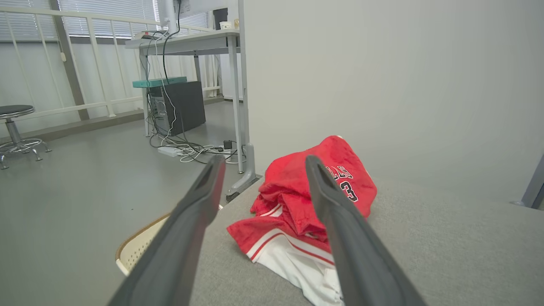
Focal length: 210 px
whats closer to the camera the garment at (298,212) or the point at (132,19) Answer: The garment at (298,212), it seems.
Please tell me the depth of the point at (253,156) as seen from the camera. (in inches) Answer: 41.9 in from the camera.
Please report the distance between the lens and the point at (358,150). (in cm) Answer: Estimated at 76.6 cm.
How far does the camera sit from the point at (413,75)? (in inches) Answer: Roughly 23.9 in.
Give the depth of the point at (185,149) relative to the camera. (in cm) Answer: Roughly 159.4 cm from the viewpoint.
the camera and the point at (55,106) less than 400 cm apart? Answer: Yes.
